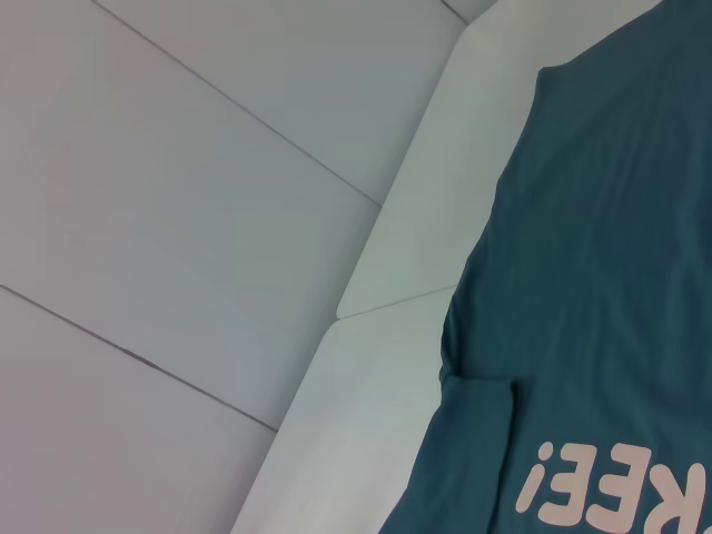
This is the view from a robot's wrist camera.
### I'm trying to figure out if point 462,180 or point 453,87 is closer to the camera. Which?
Point 462,180

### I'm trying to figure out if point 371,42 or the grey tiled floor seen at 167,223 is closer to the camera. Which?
The grey tiled floor seen at 167,223

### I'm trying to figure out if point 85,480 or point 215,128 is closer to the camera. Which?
Point 85,480

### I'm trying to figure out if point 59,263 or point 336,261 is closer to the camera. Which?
Point 59,263

